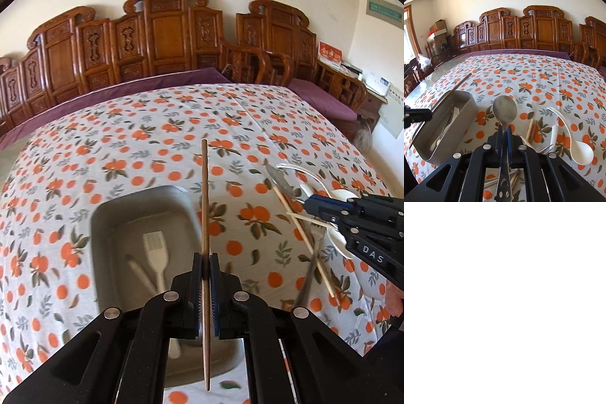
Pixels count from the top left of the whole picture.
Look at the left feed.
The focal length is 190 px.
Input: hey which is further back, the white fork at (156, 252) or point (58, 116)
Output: Point (58, 116).
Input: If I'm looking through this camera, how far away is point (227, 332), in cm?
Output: 6.1 cm.
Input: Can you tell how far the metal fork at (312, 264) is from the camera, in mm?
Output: 220 mm.
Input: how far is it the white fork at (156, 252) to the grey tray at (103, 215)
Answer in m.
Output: 0.080 m.
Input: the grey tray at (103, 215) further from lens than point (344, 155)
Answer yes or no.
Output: No.
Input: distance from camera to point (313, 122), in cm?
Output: 45.9 cm.
